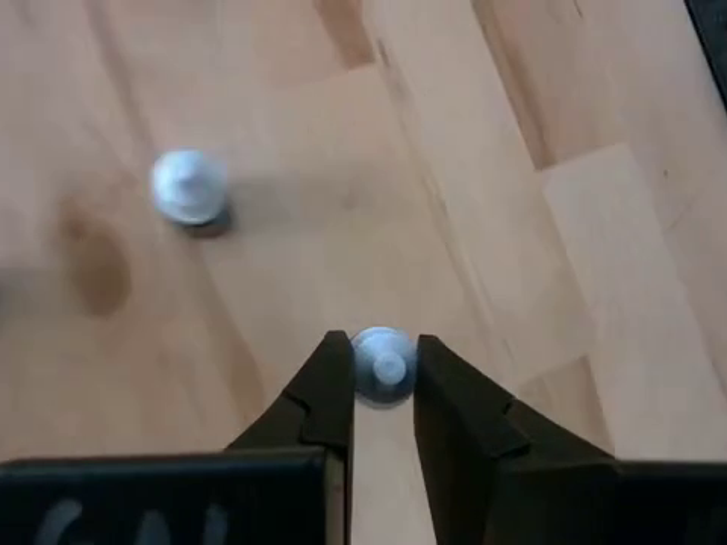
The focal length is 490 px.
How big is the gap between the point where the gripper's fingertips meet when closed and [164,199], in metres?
0.069

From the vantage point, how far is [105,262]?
152 mm

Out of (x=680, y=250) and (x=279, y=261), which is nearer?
(x=279, y=261)

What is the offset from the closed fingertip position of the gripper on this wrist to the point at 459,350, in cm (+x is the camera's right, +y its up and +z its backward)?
(2.7, -0.8, -6.6)

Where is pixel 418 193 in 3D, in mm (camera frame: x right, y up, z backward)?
(20, 28, -177)

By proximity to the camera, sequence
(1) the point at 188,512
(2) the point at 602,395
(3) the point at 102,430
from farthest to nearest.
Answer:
(2) the point at 602,395
(3) the point at 102,430
(1) the point at 188,512

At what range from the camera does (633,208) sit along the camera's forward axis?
0.196 metres

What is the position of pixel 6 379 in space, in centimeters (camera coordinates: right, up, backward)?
(-10.7, -3.2, -14.3)

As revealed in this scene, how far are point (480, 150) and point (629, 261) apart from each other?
7.4 centimetres

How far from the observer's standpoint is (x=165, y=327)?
154 millimetres

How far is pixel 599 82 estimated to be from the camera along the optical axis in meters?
0.197

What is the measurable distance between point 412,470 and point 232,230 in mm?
101

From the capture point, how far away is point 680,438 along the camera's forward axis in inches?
7.55

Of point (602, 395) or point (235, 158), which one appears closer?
point (235, 158)

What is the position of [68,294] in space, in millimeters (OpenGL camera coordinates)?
(-91, -7, -149)

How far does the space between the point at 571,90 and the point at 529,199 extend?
0.049m

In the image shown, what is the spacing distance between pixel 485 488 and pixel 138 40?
16.9 cm

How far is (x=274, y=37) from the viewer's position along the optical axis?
17.0 cm

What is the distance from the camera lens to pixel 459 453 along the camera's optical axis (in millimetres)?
73

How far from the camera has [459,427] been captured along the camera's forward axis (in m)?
0.072

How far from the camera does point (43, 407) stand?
14.4 centimetres

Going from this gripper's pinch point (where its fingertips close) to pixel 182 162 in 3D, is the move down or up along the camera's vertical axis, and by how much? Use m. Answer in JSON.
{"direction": "up", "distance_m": 0.046}

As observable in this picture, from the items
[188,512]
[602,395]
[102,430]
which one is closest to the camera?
[188,512]

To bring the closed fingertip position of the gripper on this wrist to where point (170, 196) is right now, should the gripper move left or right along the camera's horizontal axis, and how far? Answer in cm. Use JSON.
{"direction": "left", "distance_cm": 5.5}

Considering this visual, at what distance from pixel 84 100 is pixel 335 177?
8.5cm

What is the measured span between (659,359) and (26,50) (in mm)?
249
